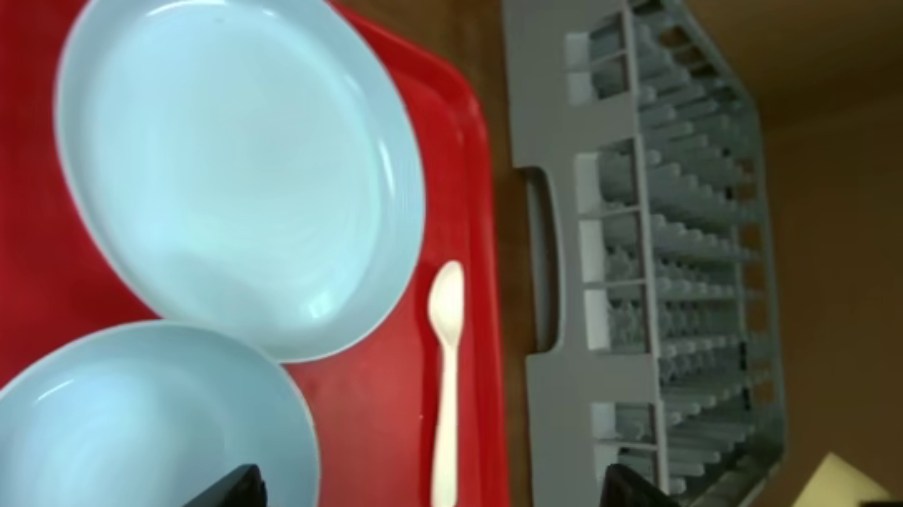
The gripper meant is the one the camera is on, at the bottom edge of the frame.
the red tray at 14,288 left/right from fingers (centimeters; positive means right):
-14.7
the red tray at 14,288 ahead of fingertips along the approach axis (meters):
0.098
